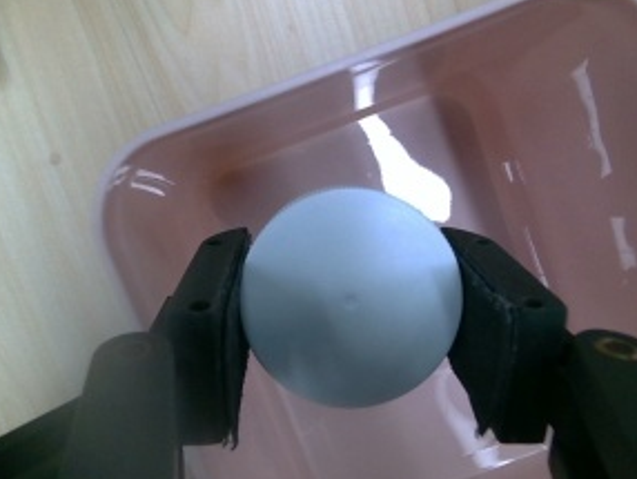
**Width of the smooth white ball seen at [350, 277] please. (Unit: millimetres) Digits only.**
39

